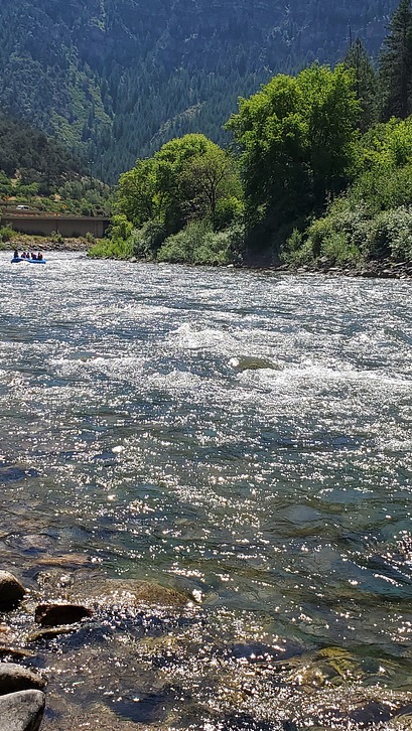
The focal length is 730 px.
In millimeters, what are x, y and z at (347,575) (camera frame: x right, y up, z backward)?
(1265, -1873, -7112)

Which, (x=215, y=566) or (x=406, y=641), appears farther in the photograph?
(x=215, y=566)

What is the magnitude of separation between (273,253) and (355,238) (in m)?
9.77

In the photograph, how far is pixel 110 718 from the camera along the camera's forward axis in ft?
16.3

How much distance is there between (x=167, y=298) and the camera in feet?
104

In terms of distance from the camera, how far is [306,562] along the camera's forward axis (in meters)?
7.36

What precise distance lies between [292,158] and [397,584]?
58.6 m

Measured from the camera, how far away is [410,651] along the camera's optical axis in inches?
233

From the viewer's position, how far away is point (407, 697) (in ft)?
17.6

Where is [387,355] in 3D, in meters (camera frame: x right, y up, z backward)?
(4.26, 0.28, -17.78)

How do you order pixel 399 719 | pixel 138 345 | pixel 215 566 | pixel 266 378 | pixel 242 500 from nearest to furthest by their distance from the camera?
pixel 399 719 → pixel 215 566 → pixel 242 500 → pixel 266 378 → pixel 138 345

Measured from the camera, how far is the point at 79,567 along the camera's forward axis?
23.2 ft

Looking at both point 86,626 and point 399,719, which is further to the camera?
point 86,626

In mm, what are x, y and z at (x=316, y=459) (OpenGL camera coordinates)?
(1478, -1231, -10288)

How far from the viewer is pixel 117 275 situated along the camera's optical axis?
166 ft

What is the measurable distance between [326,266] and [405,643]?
44416 millimetres

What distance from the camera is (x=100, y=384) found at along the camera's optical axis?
1457cm

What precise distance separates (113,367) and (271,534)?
350 inches

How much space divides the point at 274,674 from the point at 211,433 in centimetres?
596

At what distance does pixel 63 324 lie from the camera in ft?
76.8

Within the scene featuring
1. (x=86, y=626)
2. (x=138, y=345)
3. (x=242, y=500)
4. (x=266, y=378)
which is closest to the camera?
(x=86, y=626)

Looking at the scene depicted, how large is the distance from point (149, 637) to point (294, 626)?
116cm
